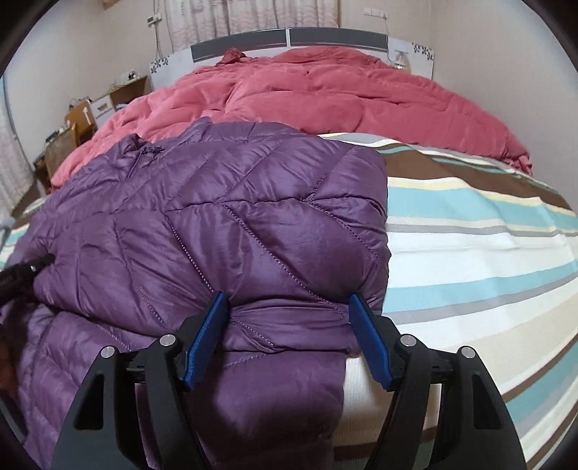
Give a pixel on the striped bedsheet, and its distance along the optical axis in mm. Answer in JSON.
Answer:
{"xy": [469, 253], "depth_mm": 139}

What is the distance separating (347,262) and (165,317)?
3.77 inches

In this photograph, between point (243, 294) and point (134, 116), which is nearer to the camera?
point (243, 294)

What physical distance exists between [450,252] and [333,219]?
108 mm

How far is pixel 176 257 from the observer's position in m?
0.111

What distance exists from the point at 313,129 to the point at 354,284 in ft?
1.101

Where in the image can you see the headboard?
[289, 37]

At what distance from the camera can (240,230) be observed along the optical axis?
0.374 feet

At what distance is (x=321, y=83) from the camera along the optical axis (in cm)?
50.5

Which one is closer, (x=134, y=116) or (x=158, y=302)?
(x=158, y=302)

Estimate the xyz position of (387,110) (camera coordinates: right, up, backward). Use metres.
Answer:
(0.243, 0.327, -0.445)

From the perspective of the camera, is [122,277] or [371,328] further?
[122,277]

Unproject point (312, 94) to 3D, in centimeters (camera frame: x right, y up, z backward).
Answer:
(5.4, 35.0, -44.3)

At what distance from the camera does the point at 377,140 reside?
0.834 feet

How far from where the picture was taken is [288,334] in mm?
99

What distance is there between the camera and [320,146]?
16.9cm

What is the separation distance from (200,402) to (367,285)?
102mm

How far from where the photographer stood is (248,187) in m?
0.145

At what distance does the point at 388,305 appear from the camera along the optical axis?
12.2cm
